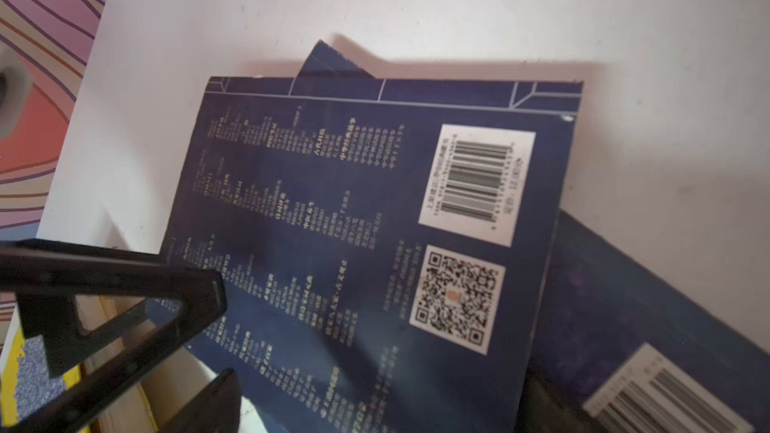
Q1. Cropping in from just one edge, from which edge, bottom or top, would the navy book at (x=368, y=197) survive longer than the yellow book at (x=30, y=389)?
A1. Bottom

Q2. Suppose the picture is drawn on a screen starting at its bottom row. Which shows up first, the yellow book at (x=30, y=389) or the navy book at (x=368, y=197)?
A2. The yellow book

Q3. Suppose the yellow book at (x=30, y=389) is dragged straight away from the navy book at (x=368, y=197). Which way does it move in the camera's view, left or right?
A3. Left

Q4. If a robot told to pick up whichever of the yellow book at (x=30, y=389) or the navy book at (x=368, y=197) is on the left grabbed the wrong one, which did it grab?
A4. The navy book

